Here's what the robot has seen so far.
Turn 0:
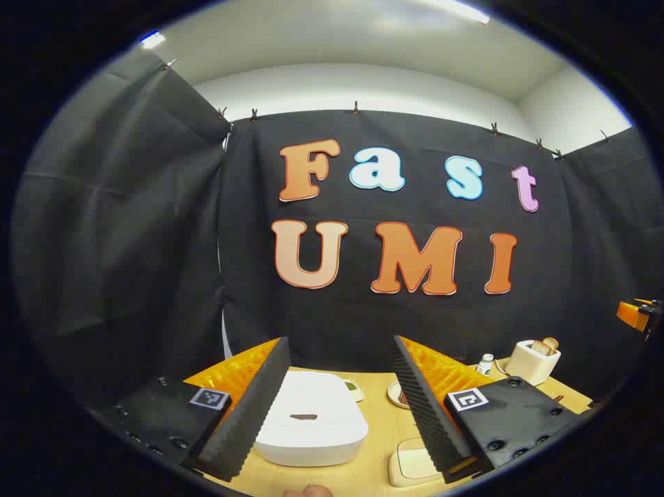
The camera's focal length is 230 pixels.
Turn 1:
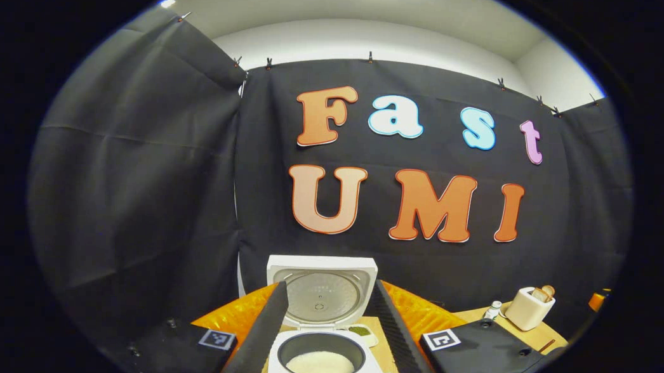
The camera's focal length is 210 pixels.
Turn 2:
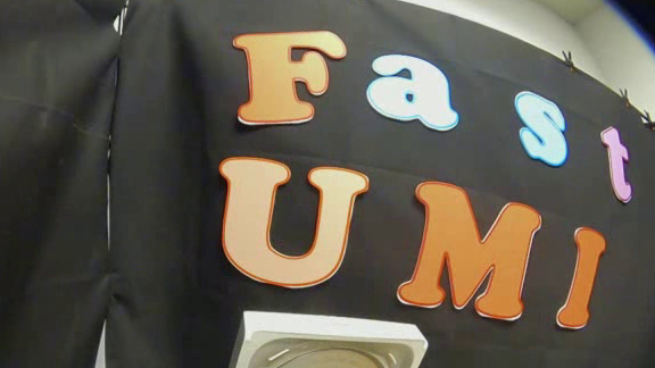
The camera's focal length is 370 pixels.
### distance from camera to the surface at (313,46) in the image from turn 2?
890 mm.

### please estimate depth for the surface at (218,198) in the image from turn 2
825 mm.

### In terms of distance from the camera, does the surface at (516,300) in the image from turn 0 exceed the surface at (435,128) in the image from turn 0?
No.

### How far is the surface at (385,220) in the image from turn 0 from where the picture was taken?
834 mm.

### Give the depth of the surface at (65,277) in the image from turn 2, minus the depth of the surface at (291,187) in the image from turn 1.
-278 mm.

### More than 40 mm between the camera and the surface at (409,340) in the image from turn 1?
Yes.

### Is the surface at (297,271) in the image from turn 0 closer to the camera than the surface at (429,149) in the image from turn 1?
No.

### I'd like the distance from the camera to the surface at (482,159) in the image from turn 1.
660 mm.

